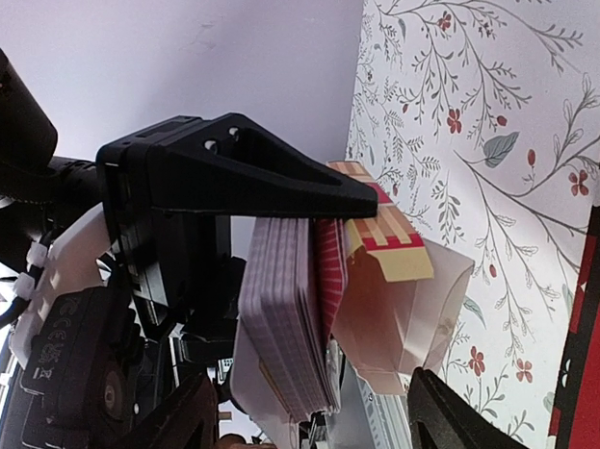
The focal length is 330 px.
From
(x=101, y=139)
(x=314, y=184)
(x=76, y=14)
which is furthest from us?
(x=101, y=139)

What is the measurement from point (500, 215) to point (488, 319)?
0.065m

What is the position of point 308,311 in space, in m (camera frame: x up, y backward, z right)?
(-0.022, -0.080, 0.002)

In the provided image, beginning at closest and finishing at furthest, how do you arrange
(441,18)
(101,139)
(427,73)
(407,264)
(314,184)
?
(407,264) < (314,184) < (441,18) < (427,73) < (101,139)

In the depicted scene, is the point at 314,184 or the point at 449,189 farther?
the point at 449,189

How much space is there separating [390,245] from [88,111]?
1.720 feet

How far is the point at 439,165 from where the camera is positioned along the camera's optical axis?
227 mm

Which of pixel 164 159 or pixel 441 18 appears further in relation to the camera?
pixel 441 18

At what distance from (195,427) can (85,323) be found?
4.2cm

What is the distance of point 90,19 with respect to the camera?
33.8cm

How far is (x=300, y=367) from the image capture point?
0.088 m

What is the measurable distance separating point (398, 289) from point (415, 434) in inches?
1.82

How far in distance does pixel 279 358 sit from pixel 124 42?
1.581 feet

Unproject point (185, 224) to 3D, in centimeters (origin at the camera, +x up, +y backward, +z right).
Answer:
(0.0, -13.1, -4.8)

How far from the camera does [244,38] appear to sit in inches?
15.86

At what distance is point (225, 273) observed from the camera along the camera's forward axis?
0.170 metres

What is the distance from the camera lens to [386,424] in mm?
333

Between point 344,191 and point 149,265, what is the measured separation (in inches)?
3.17

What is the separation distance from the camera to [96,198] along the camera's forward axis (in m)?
0.131

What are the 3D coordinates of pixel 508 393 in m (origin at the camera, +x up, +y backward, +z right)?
(-0.099, -0.147, 0.121)

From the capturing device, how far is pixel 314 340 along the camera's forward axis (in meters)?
0.086

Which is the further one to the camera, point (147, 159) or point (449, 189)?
point (449, 189)

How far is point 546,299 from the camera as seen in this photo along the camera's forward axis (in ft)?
0.418
